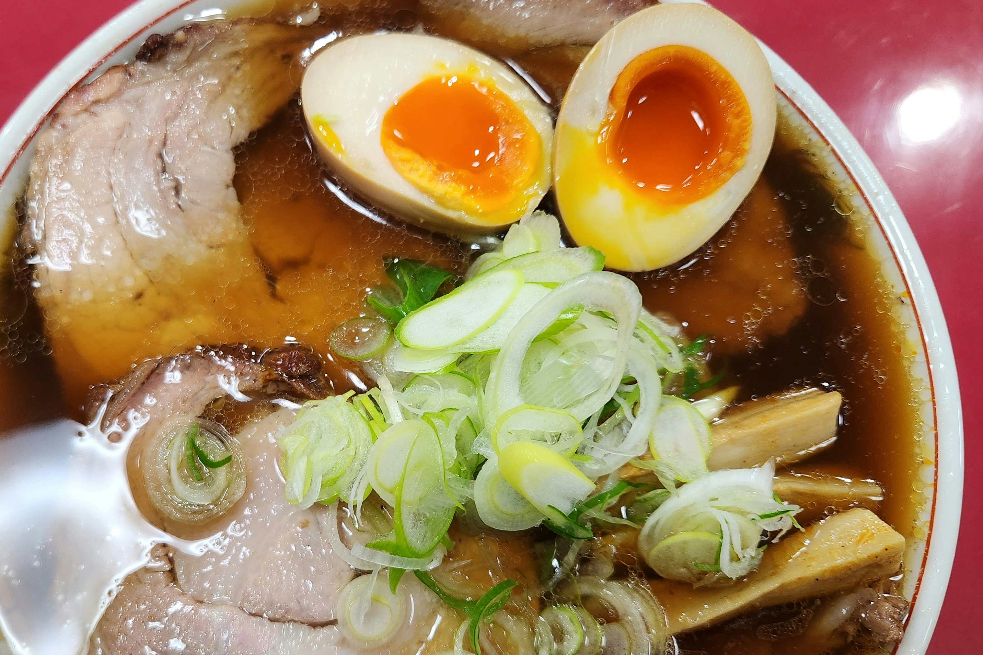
(1) Tell me if the halved soft-boiled egg seen at <661, 135> is wider than 0.09 m. (Y/N)
Solution: N
(2) Roughly how long would you say the chashu pork slice seen at <151, 197> is?
Solution: approximately 0.083 m
(3) What gripper opening do I need for the chashu pork slice seen at <151, 197>?
Solution: approximately 0.053 m
